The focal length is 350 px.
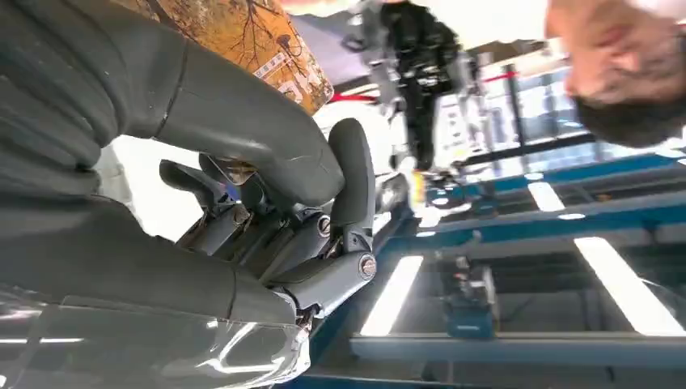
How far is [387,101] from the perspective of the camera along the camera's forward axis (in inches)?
72.74

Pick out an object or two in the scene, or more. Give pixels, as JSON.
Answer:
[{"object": "orange tree-printed card", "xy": [243, 36]}]

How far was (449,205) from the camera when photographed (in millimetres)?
2052
